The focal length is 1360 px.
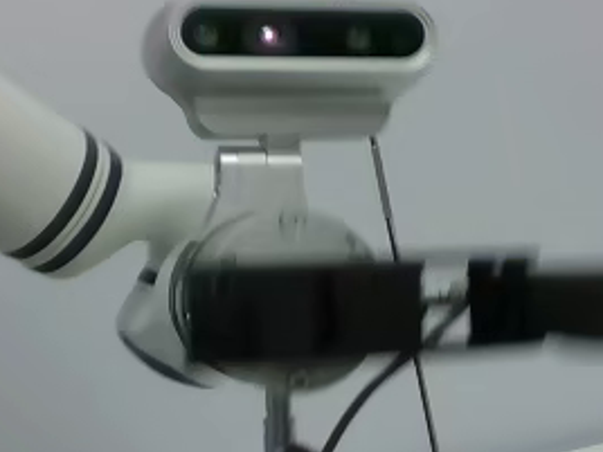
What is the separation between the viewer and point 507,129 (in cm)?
86.7

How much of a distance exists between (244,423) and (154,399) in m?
0.06

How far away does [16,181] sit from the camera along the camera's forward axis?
1.657 ft

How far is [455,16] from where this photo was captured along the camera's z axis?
85.9 cm

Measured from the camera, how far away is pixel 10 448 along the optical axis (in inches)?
33.26

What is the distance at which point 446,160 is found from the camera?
86.4 cm

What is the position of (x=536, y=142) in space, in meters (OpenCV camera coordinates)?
(0.150, -0.053, 0.869)

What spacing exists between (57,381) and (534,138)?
0.34 m

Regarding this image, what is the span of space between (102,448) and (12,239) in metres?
0.36

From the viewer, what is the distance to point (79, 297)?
0.84 meters

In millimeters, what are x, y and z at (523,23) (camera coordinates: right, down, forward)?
(140, -128, 863)

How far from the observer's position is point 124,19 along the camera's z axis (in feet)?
2.75

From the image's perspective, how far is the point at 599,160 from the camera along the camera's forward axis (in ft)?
2.87

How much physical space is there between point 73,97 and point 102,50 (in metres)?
0.03

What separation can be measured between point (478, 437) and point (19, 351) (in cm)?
29.6

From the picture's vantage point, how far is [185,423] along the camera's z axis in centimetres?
85.5

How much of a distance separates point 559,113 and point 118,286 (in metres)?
0.30

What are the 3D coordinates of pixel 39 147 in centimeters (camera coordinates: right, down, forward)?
(-9.6, -2.9, 51.1)
